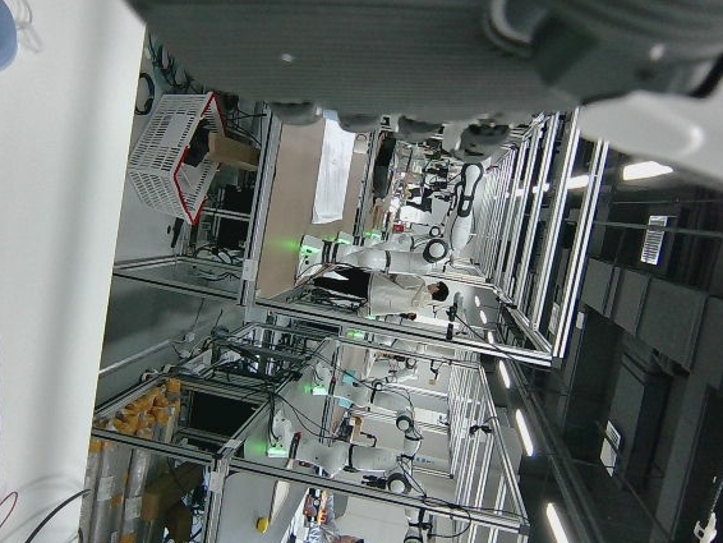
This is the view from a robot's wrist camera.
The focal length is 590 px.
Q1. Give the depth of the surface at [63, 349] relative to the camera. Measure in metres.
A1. Around 1.00 m

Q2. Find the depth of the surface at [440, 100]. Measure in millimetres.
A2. Around 112 mm

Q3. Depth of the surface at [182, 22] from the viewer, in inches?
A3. Around 4 in

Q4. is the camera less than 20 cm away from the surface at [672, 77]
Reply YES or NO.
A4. YES

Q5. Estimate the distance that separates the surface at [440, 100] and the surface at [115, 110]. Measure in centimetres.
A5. Around 102 cm

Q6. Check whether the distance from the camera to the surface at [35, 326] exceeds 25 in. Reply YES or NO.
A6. YES

